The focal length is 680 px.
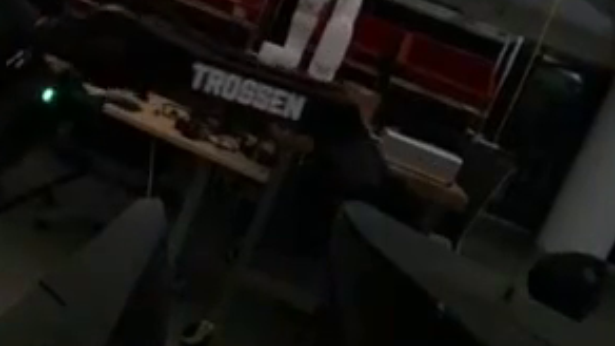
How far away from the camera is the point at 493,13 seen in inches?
193.68

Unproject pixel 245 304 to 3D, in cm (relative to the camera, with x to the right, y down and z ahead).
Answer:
(-29.3, 59.2, 314.2)

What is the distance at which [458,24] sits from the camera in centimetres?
459.5

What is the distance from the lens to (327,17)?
100.33 inches

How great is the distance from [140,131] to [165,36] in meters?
2.372

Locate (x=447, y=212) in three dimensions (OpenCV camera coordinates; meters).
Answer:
(0.507, 0.138, 2.681)

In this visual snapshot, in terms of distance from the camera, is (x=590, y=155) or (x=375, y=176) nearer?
(x=375, y=176)

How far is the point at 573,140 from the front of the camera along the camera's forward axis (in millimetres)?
5173

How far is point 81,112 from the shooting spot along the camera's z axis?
49.0 centimetres

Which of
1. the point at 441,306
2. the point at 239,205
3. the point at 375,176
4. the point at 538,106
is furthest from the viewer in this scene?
the point at 538,106

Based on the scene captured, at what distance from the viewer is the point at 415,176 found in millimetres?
2625

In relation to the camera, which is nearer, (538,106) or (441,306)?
(441,306)

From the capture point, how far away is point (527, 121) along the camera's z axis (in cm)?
513.2

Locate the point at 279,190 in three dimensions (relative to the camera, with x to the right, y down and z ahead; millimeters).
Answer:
(-119, 65, 2673)

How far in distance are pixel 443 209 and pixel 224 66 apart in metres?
2.207

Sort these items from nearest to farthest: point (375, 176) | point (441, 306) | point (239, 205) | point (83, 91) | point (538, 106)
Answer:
point (441, 306) → point (83, 91) → point (375, 176) → point (239, 205) → point (538, 106)

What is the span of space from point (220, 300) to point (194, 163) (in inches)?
23.66

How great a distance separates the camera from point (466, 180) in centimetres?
294.8

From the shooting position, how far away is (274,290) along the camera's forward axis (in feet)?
9.364

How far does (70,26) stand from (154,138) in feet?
8.449

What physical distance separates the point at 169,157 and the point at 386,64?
4.884 ft
